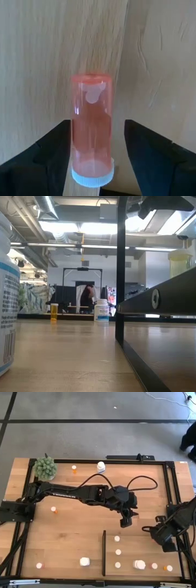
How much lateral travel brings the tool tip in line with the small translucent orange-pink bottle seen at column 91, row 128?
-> left: 0.2 inches
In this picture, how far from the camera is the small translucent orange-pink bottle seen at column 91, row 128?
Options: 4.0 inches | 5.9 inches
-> 4.0 inches
